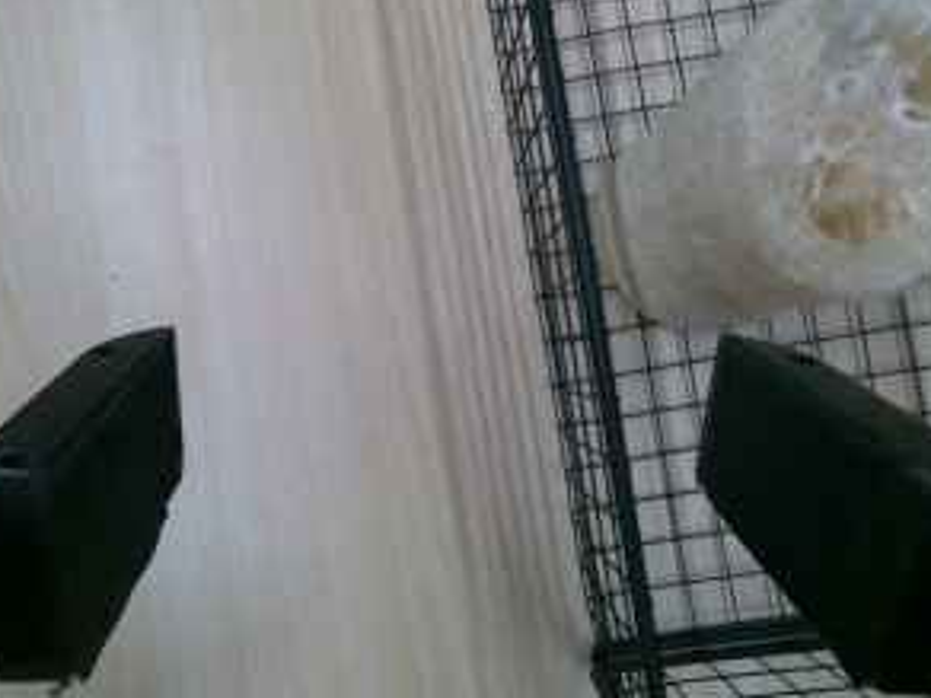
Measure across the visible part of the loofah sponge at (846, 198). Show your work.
Real span ~ 5.7 cm
Opposite edges: (718, 66), (922, 277)
Span in pixels = sqrt((922 - 718)**2 + (277 - 66)**2) = 293 px
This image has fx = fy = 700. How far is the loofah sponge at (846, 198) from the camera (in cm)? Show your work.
Depth = focal length * real span / span in pixels = 700 * 5.7 / 293 = 13.6 cm
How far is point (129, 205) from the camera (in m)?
0.227
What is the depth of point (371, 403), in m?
0.218
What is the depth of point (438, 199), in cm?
22.0
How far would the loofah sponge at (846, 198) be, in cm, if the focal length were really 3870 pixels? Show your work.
Depth = focal length * real span / span in pixels = 3870 * 5.7 / 293 = 75.3 cm
